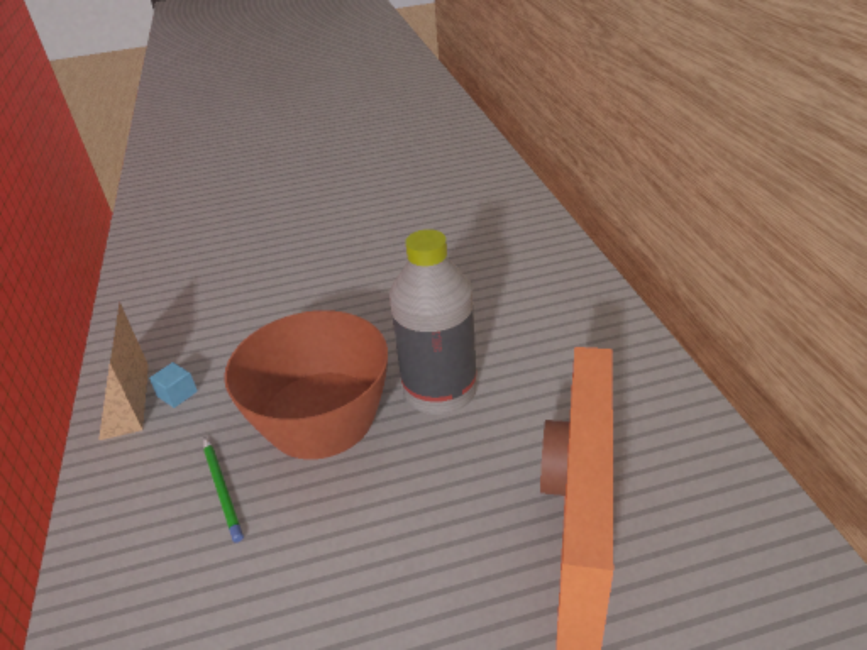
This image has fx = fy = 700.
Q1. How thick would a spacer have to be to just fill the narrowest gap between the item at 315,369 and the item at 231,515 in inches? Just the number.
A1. 1.5

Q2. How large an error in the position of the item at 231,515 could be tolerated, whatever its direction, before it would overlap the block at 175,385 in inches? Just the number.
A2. 2.1

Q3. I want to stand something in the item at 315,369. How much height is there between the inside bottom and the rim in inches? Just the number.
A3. 2.2

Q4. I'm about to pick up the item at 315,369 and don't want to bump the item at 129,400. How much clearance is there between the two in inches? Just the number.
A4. 3.5

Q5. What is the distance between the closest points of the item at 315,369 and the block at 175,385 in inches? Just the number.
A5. 2.6

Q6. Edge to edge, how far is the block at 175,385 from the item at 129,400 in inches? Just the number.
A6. 0.4

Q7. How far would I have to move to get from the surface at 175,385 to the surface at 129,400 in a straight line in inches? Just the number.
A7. 1.6

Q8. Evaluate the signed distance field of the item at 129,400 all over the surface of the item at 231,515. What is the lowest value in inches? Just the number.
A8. 2.4

